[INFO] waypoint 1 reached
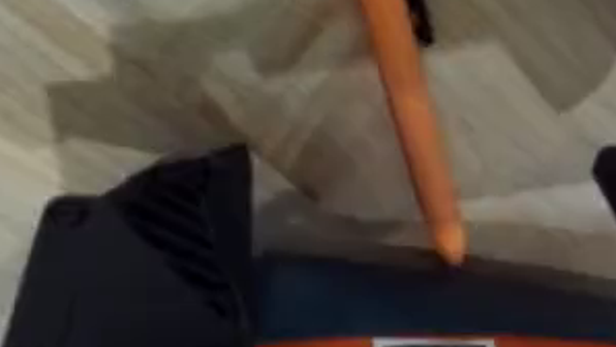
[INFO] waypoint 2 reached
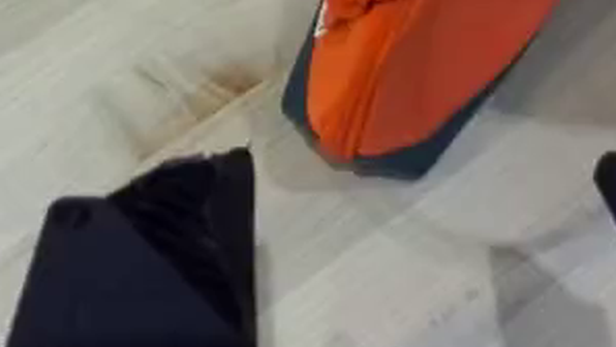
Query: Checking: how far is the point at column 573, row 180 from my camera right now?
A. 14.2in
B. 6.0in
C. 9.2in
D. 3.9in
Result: A. 14.2in
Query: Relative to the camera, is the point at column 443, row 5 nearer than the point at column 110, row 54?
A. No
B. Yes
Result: B. Yes
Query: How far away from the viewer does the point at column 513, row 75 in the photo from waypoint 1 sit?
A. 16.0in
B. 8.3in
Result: B. 8.3in
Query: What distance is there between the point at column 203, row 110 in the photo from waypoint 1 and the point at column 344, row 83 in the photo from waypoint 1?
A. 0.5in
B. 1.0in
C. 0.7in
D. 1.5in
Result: D. 1.5in
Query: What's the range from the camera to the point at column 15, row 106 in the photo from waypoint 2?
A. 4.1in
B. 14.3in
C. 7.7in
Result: B. 14.3in
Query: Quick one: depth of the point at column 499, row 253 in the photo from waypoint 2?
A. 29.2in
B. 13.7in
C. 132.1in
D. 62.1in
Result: B. 13.7in
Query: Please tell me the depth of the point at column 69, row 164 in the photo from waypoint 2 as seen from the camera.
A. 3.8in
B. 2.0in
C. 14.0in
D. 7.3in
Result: C. 14.0in
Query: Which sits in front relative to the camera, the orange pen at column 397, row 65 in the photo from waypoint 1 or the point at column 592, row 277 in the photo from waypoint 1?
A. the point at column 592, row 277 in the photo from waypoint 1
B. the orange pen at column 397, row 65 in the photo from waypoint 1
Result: B. the orange pen at column 397, row 65 in the photo from waypoint 1
